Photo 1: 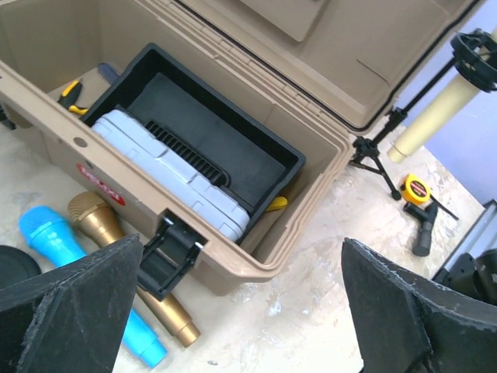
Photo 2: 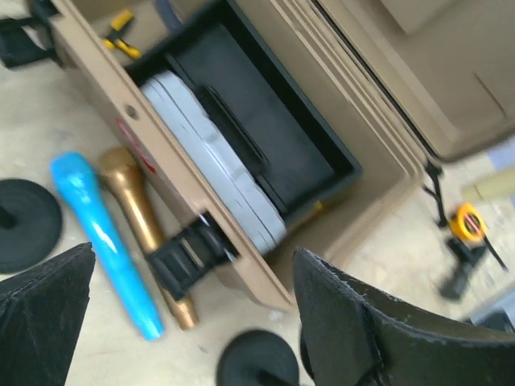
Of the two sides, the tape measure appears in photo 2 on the right.
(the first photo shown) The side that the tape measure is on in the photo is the right.
